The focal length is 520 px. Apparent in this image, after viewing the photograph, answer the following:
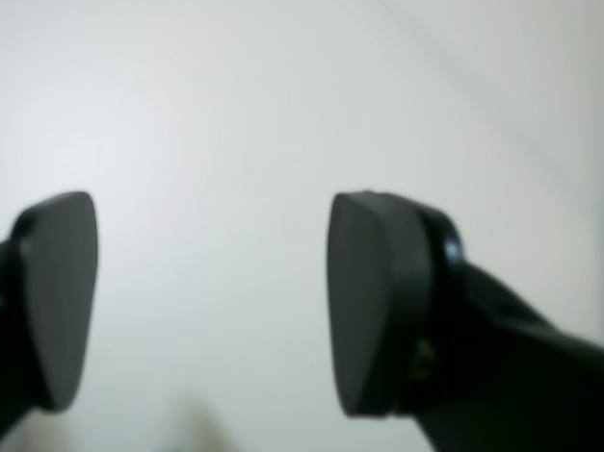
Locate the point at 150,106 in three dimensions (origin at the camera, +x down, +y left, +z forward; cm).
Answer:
(-5.2, 6.6, 22.4)

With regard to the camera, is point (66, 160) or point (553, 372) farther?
point (66, 160)

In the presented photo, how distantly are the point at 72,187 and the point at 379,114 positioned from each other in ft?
0.51

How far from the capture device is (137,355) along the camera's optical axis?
187mm

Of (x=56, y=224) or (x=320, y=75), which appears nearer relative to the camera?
(x=56, y=224)

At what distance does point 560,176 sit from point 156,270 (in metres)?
0.23

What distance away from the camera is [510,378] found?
7.4cm

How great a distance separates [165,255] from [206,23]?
0.389ft

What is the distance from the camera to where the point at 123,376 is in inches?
7.16

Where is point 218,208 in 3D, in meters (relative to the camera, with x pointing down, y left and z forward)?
(-0.007, 0.036, 0.221)

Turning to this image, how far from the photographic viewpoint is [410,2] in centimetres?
31.6

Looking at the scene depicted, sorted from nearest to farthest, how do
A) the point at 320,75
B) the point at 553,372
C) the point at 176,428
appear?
the point at 553,372 < the point at 176,428 < the point at 320,75

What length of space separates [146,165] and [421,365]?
0.16 meters

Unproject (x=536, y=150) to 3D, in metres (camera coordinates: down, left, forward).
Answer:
(-0.041, -0.128, 0.318)

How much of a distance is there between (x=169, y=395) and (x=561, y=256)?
0.22 metres

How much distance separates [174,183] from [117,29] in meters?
0.08

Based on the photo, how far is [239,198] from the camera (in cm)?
22.7

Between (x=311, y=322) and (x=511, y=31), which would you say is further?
(x=511, y=31)

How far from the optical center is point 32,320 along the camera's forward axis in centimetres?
7.5

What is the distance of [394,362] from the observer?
3.41 inches

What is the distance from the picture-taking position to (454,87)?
30.7 cm

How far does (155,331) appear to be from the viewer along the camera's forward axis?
192 mm

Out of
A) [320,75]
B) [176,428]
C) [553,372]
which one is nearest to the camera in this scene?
[553,372]
